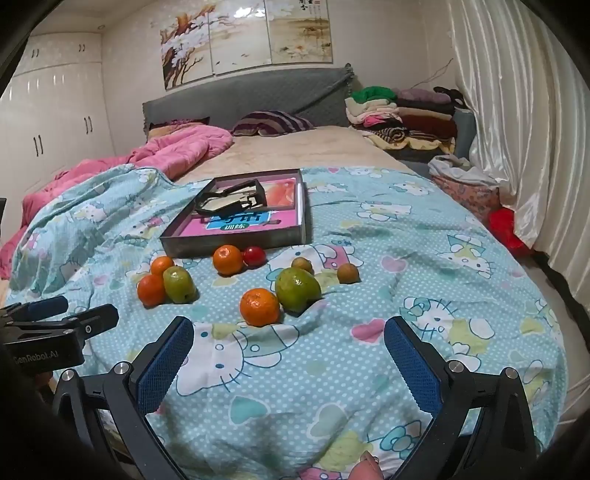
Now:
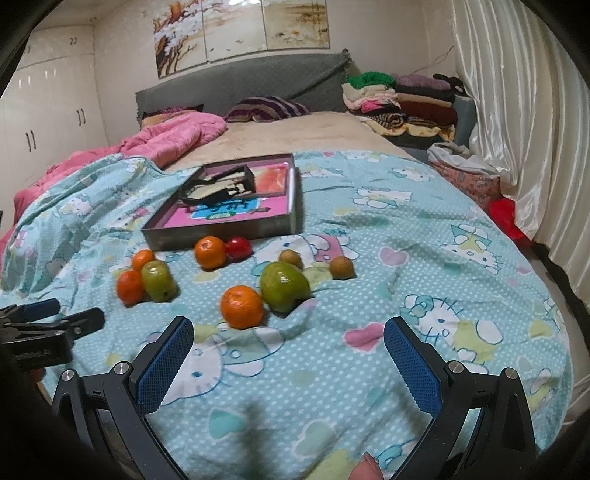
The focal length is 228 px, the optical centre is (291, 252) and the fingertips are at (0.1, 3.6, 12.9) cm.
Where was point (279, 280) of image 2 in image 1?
[294, 283]
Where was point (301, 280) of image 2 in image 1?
[313, 283]
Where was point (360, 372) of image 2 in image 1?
[366, 361]
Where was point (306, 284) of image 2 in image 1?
[317, 287]
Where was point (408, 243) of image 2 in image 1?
[407, 251]
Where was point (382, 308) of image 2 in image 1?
[384, 307]
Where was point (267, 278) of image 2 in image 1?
[283, 282]
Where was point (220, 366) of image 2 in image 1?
[241, 359]
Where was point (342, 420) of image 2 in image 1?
[352, 403]
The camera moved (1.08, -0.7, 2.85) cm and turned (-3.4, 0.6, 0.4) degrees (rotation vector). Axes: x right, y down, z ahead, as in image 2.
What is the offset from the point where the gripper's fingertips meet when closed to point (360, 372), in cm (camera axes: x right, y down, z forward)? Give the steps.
In image 1: (366, 361)
Lens distortion: large, but it has little effect on this depth
With the camera's turn undone = (366, 361) rotated by (3.4, -0.6, -0.4) degrees = (362, 344)
Disparity in y = 344 - 372 = -28 px
Pixels from centre = 344 - 252 = 92 px
Depth = (focal length · move down - pixels from centre · move ahead) / disparity = (228 · (-0.7) - 92 · 2.85) / (-28) = (-159.6 - 262.2) / (-28) = -421.8 / (-28) = 15.1 cm
Right of the camera ≈ 5.3 cm
Down from the camera ≈ 9.1 cm
From the fingertips = (right, down, depth) - fingertips = (5.3, 9.1, 15.1) - (0.1, 3.6, 12.9) = (5.2, 5.5, 2.2) cm
Would closing now pinch that exact spot? no
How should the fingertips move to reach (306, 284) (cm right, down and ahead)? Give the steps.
In image 1: (317, 287)
Lens distortion: small
With the camera's turn undone = (317, 287) rotated by (3.4, -0.6, -0.4) degrees = (315, 273)
Disparity in y = 273 - 284 = -11 px
Pixels from centre = 273 - 252 = 21 px
Depth = (focal length · move down - pixels from centre · move ahead) / disparity = (228 · (-0.7) - 21 · 2.85) / (-11) = (-159.6 - 59.85) / (-11) = -219.45 / (-11) = 19.9 cm
Right of the camera = (x - centre x) · depth / focal length = (306 - 291) · 19.9 / 228 = 1.3 cm
Down from the camera = (y - centre y) · depth / focal length = (284 - 252) · 19.9 / 228 = 2.8 cm
From the fingertips = (right, down, depth) - fingertips = (1.3, 2.8, 19.9) - (0.1, 3.6, 12.9) = (1.2, -0.8, 7.0) cm
Would closing now pinch that exact spot? no
